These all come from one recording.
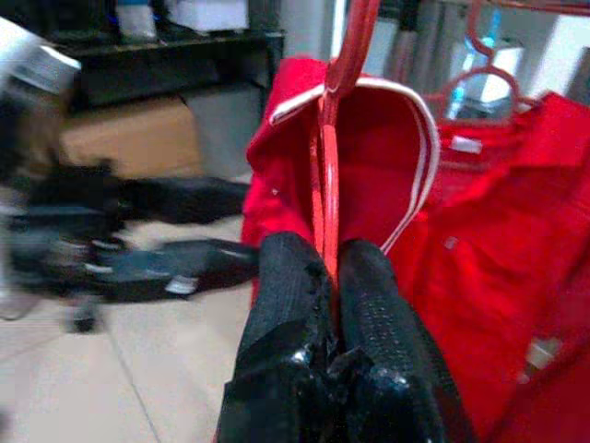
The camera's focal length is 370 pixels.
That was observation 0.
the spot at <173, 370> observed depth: 91.3 cm
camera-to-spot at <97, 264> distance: 15.7 cm
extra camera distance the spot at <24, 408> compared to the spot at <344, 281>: 77.6 cm
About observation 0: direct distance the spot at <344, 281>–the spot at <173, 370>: 95.9 cm
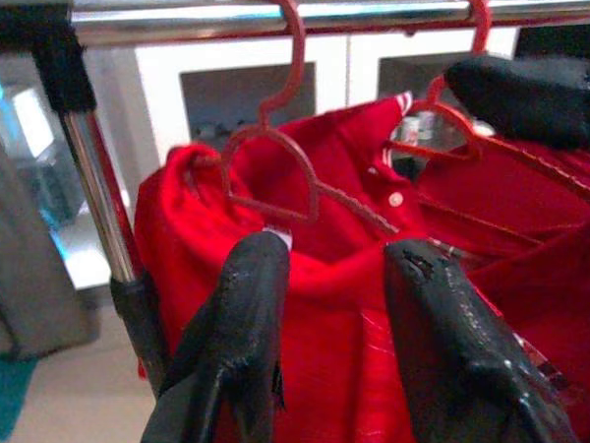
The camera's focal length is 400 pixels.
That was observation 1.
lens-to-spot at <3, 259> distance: 89.0 cm
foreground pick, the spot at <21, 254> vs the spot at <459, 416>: The spot at <459, 416>
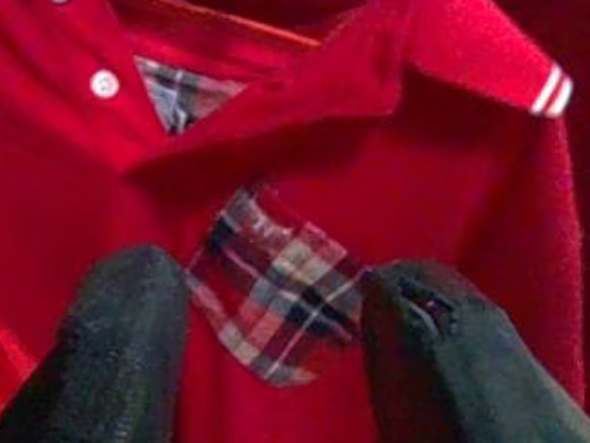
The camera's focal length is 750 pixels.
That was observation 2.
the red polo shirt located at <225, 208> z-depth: 29.2 cm
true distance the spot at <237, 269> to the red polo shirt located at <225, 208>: 2.7 cm
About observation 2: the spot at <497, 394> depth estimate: 7.0 cm
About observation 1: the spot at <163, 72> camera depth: 63.8 cm
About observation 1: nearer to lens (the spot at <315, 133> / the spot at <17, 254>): The spot at <315, 133>
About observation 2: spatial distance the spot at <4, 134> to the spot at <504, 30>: 18.6 cm
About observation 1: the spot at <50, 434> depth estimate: 86.7 cm
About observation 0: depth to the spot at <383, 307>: 6.6 cm
